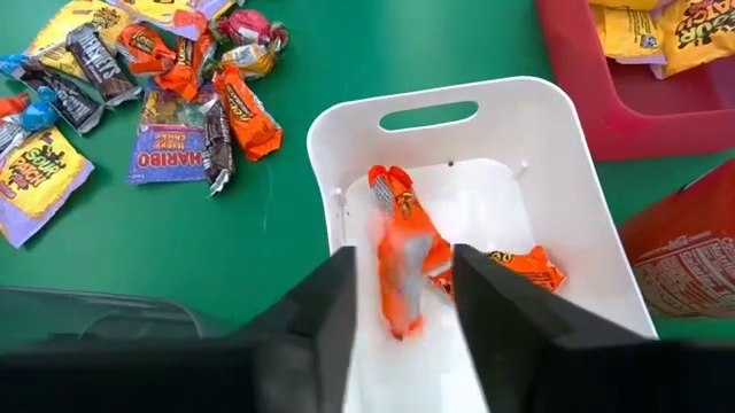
> Taking the top-left corner as the origin, which would have the maximum y pixel coordinate, the yellow packet at x=110, y=18 or the orange candy wrapper at x=258, y=132?
the orange candy wrapper
> Suppose someone exchanges the positions of the orange candy wrapper at x=258, y=132 and the yellow packet at x=110, y=18; where would the yellow packet at x=110, y=18 sit relative to the orange candy wrapper at x=258, y=132 in the photo, right or left?
right
> Which is horizontally closer to the image's right edge, the yellow packet at x=110, y=18 or the orange candy wrapper at x=258, y=132?
the orange candy wrapper
